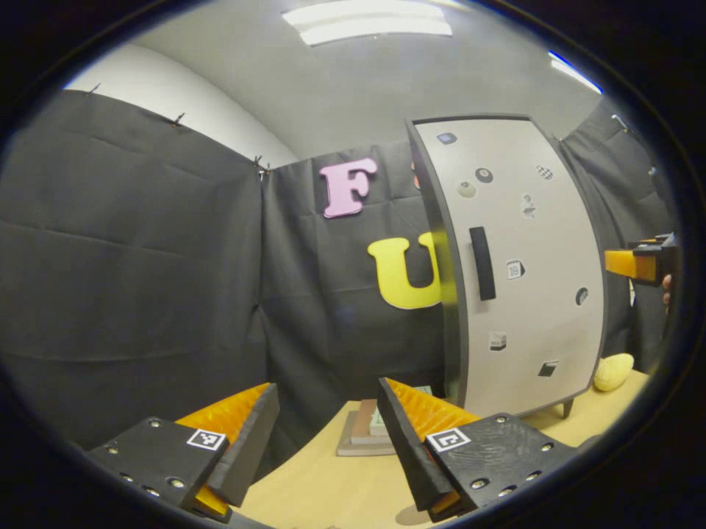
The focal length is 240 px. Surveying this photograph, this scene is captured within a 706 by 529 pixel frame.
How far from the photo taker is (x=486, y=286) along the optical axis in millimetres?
427

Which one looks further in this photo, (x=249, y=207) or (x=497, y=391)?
(x=249, y=207)

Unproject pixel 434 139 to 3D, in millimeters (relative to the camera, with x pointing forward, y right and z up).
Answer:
(529, 234, 384)

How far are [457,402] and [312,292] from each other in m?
0.805

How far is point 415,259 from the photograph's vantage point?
3.205 ft

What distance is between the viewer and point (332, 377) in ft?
3.155

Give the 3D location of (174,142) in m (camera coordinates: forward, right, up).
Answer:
(0.713, -0.805, 0.660)

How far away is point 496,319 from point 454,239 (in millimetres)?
218

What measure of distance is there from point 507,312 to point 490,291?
2.77 inches

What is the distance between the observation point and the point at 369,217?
43.28 inches

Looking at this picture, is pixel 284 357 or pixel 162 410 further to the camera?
pixel 284 357

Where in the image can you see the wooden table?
(315, 492)

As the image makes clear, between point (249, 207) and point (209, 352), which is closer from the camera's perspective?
point (209, 352)

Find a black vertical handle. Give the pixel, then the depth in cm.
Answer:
(482, 262), 43.8 cm

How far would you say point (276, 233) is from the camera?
1.165m

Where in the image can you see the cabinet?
(524, 264)

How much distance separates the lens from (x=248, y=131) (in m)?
1.861

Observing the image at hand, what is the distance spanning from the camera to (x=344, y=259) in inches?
41.83

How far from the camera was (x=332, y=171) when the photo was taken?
122.3 centimetres

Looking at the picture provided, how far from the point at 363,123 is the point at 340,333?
2.667 meters
